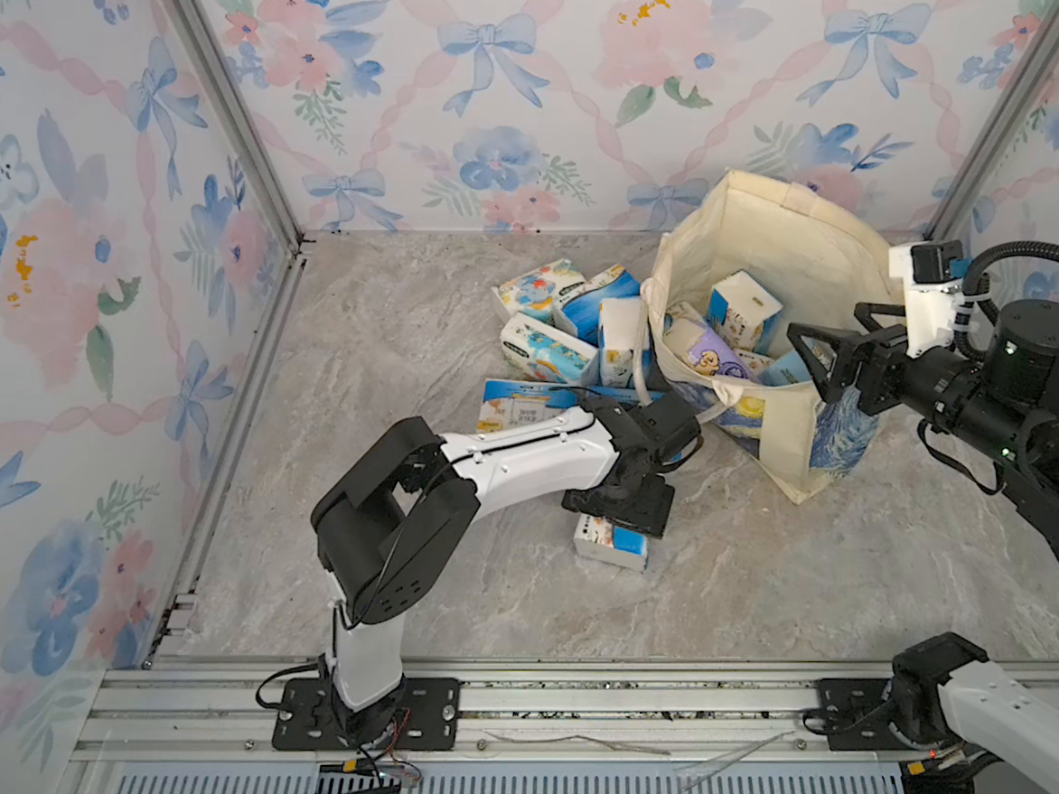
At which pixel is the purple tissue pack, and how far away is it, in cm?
(716, 356), 81.9 cm
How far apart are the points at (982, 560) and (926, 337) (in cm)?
50.4
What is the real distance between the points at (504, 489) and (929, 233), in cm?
106.5
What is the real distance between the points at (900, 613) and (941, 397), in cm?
44.7
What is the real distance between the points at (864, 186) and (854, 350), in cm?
75.6
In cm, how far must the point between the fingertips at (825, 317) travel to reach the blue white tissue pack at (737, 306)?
33.1
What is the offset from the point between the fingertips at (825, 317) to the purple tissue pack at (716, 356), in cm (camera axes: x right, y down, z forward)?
-6.9, 5.0, 17.3
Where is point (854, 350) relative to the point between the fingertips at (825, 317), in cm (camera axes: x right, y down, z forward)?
-1.5, 2.4, -10.3
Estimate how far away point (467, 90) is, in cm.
104.8
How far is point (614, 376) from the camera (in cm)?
96.7
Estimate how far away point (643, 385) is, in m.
0.907
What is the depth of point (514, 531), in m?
0.896
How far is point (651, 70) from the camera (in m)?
1.022
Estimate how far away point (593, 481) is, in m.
0.623
